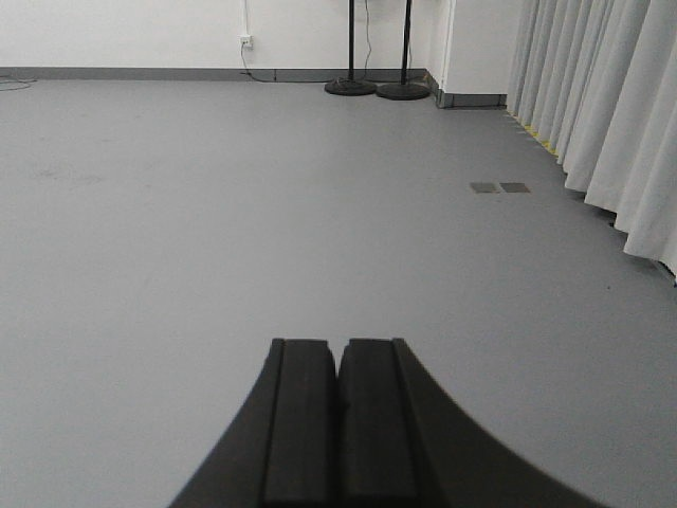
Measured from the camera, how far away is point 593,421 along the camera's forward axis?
1.23m

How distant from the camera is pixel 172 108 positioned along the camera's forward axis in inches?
137.20

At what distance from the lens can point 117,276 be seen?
175.5cm

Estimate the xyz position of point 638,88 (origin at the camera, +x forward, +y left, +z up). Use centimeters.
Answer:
(183.2, -103.9, 52.1)

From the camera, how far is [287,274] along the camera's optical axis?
1760mm

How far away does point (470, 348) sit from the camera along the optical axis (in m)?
1.45

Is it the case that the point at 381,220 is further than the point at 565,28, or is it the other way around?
the point at 565,28

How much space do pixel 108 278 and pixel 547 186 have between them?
1854 mm

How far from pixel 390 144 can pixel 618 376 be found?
180.7 cm

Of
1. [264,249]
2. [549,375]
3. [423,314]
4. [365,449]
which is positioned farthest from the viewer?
[264,249]

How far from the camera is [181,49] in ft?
13.37

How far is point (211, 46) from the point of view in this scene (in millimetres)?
4056

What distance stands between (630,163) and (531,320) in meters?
0.82

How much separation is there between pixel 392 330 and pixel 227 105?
8.307 ft

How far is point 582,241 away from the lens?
195.7 cm

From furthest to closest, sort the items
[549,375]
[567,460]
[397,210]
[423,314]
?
[397,210]
[423,314]
[549,375]
[567,460]

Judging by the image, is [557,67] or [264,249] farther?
[557,67]

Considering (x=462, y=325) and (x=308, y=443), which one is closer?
(x=308, y=443)

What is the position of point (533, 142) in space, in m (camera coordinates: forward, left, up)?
(2.888, -1.070, 0.527)

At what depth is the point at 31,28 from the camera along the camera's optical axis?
4031mm

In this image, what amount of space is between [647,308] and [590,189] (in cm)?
64.9

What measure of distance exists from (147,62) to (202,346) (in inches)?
132.09

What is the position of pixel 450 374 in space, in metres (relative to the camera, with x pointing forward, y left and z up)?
(1.361, -0.289, -0.352)
